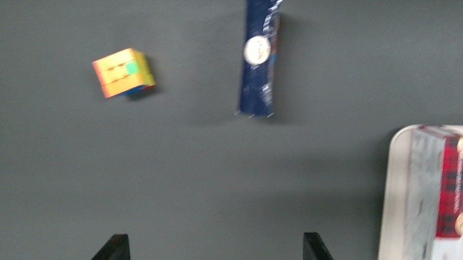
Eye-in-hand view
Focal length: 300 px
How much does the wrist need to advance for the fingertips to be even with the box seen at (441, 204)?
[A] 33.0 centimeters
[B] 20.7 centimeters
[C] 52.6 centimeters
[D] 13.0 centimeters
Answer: B
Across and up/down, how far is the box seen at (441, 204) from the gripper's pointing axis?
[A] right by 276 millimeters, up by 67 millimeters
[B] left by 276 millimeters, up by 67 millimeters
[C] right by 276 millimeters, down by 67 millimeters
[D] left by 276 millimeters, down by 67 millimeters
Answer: C
